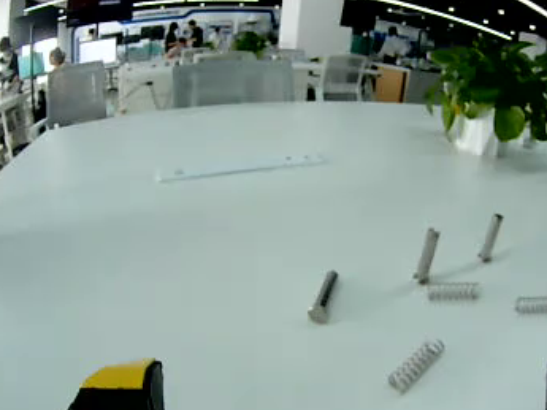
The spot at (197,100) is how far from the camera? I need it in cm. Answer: around 110.9cm
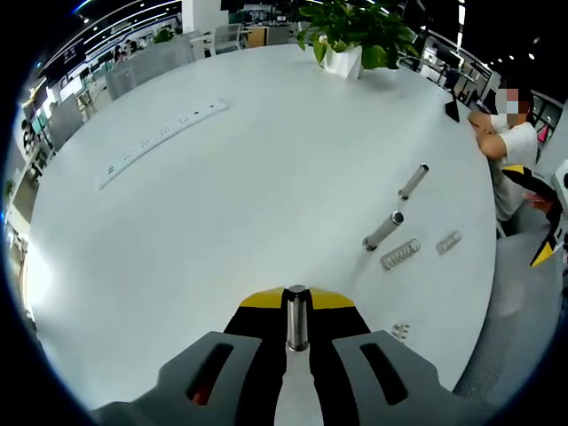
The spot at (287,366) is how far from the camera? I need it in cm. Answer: around 11.5cm
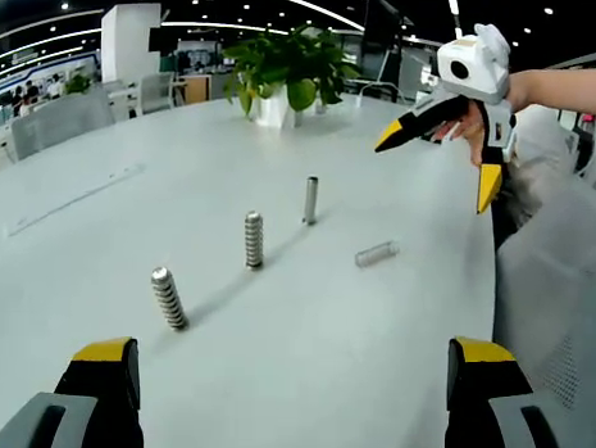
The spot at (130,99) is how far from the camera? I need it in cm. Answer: around 239.5cm
